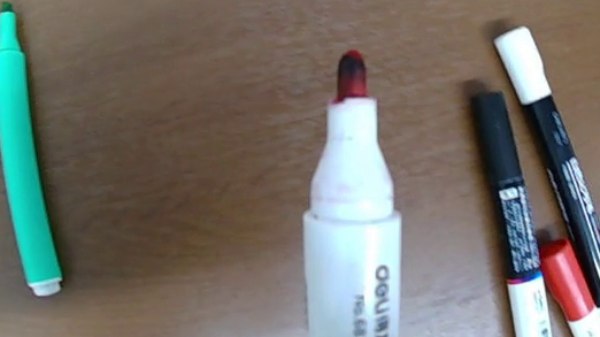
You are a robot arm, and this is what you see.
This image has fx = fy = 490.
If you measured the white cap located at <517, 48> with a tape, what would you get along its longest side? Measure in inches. 1.3
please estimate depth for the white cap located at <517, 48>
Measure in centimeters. 20.4
